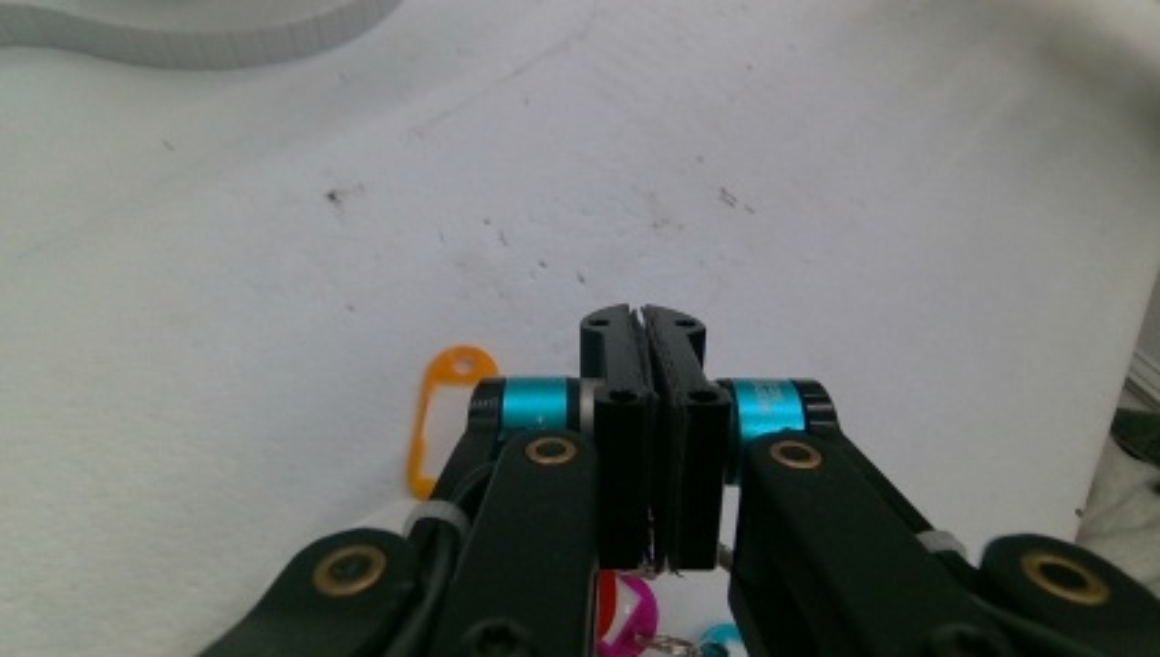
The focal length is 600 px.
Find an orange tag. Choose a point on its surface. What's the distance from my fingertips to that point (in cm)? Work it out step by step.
Where the fingertips would meet: pixel (630, 367), depth ≈ 11.4 cm
Orange tag: pixel (460, 365), depth ≈ 18.1 cm
Forward = object depth − fingertip depth = 18.1 − 11.4 = 6.7 cm
Right of the fingertips ≈ -4.6 cm
Down from the fingertips ≈ 0.4 cm
Total distance = √(forward² + right² + down²) = √(6.7² + (-4.6)² + 0.4²) = 8.1 cm
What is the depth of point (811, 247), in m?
0.232
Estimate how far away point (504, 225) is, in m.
0.210
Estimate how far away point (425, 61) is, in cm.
23.9
